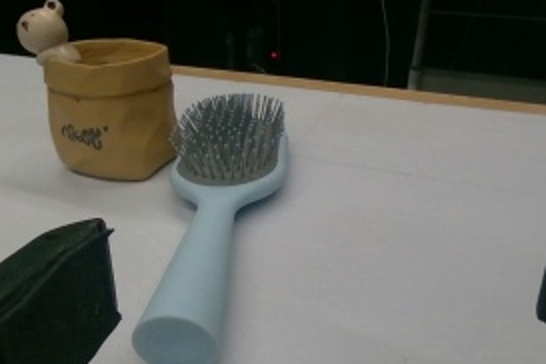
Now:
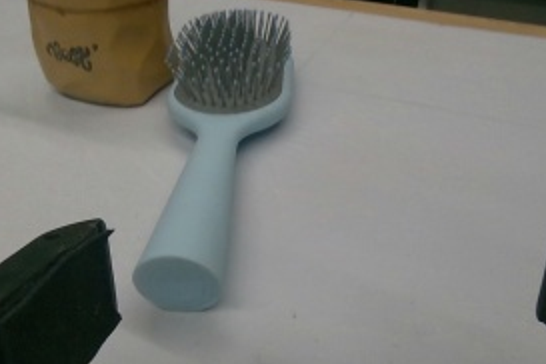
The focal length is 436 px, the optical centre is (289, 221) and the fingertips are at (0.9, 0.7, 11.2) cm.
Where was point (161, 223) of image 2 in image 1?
[160, 286]
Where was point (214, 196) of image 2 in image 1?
[211, 261]
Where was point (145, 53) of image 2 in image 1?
[150, 133]
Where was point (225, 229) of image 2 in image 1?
[221, 291]
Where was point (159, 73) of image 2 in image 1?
[163, 150]
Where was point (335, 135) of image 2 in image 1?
[328, 203]
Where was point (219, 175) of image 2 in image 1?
[217, 241]
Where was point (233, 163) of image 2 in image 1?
[230, 230]
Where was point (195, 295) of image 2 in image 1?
[191, 356]
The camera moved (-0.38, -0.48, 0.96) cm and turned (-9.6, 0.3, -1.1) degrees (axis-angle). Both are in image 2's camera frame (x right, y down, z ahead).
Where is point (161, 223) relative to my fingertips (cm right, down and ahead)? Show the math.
Match in image 1: (160, 286)
Lens distortion: small
Without the rotation = (160, 286) rotated by (9.6, -0.3, 1.1) degrees = (158, 210)
Disparity in y = 210 − 223 = -13 px
Pixels from centre = 210 − 221 = -11 px
Depth = (focal length × move down − pixels from centre × move ahead) ÷ disparity = (436 × (-0.48) − (-11) × 0.96) ÷ (-13) = (-209.28 − (-10.56)) ÷ (-13) = -198.72 ÷ (-13) = 15.3 cm
Right of the camera = (x − centre x) × depth ÷ focal length = (161 − 289) × 15.3 ÷ 436 = -4.5 cm
Down from the camera = (y − centre y) × depth ÷ focal length = (223 − 221) × 15.3 ÷ 436 = 0.1 cm
From the fingertips = (right, down, depth) − fingertips = (-4.5, 0.1, 15.3) − (0.9, 0.7, 11.2) = (-5.4, -0.6, 4.1) cm
Between the fingers? no
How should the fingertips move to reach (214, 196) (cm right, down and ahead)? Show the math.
Match in image 1: (211, 261)
Lens distortion: small
Without the rotation = (211, 261) rotated by (9.6, -0.3, 1.1) degrees = (209, 186)
Disparity in y = 186 − 196 = -10 px
Pixels from centre = 186 − 221 = -35 px
Depth = (focal length × move down − pixels from centre × move ahead) ÷ disparity = (436 × (-0.48) − (-35) × 0.96) ÷ (-10) = (-209.28 − (-33.6)) ÷ (-10) = -175.68 ÷ (-10) = 17.6 cm
Right of the camera = (x − centre x) × depth ÷ focal length = (214 − 289) × 17.6 ÷ 436 = -3.0 cm
Down from the camera = (y − centre y) × depth ÷ focal length = (196 − 221) × 17.6 ÷ 436 = -1.0 cm
From the fingertips = (right, down, depth) − fingertips = (-3.0, -1.0, 17.6) − (0.9, 0.7, 11.2) = (-3.9, -1.7, 6.4) cm
Between the fingers? no
